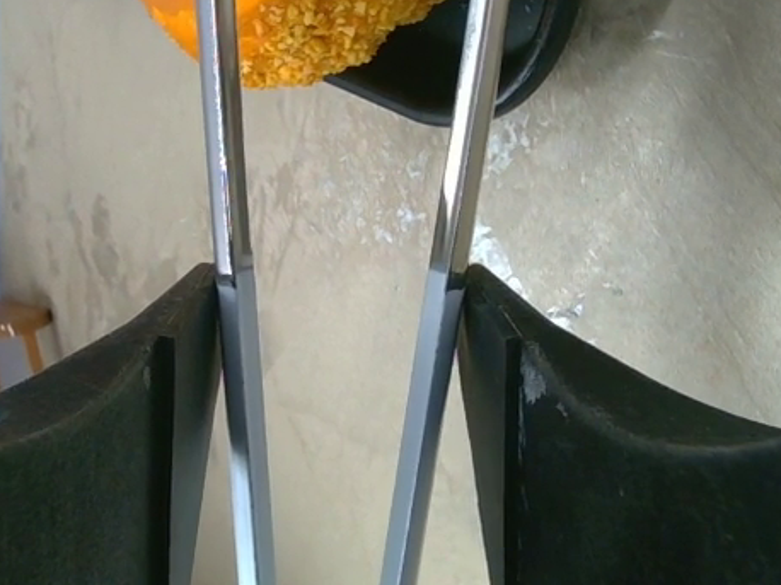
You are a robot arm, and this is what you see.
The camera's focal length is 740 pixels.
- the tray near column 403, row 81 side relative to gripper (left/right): right
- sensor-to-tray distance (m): 0.205
